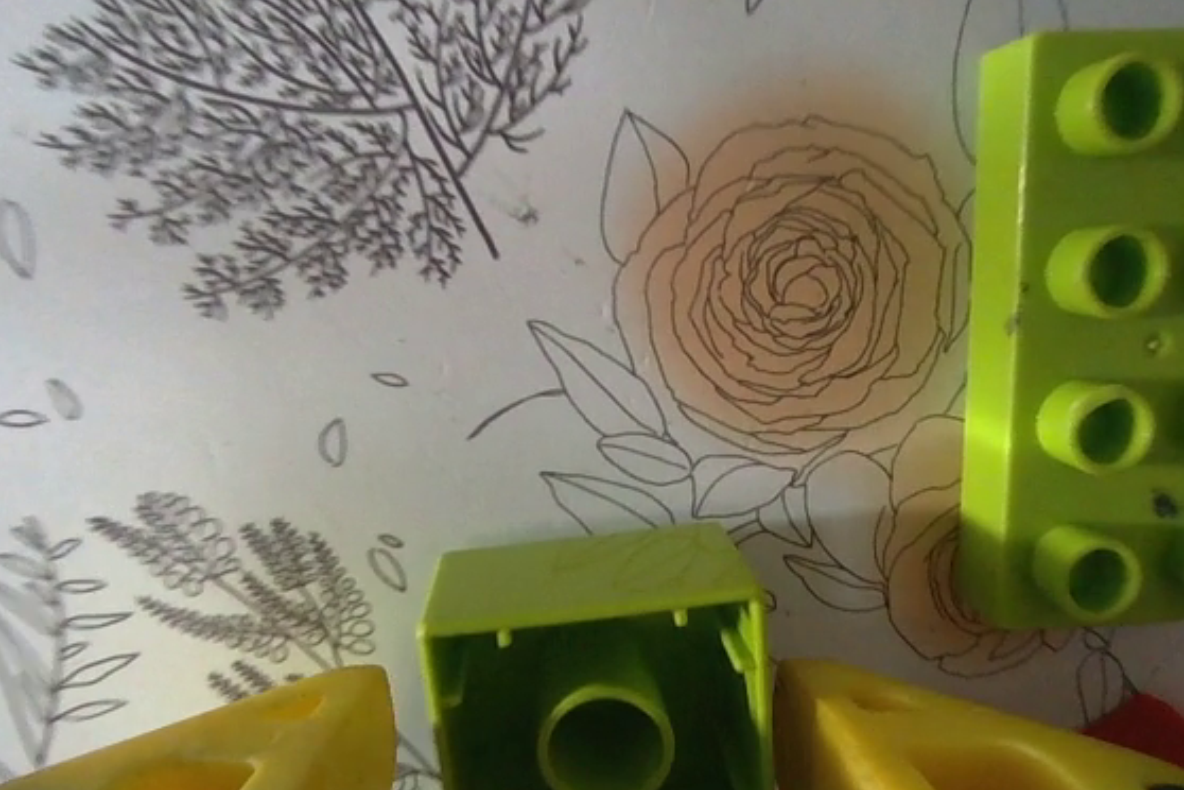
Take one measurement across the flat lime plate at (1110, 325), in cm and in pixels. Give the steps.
Actual size: about 6.0 cm
Opposite edges: (1102, 30), (1102, 625)
Apparent size = 625 - 30 = 595 px
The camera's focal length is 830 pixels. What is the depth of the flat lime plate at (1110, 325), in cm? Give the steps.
Distance from the camera = focal length * actual size / apparent size = 830 * 6.0 / 595 = 8.4 cm
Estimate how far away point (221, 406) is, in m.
0.092
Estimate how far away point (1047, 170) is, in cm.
8.2
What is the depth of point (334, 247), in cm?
9.0
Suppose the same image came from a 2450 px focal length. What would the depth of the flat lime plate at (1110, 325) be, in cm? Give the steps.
Distance from the camera = focal length * actual size / apparent size = 2450 * 6.0 / 595 = 24.7 cm
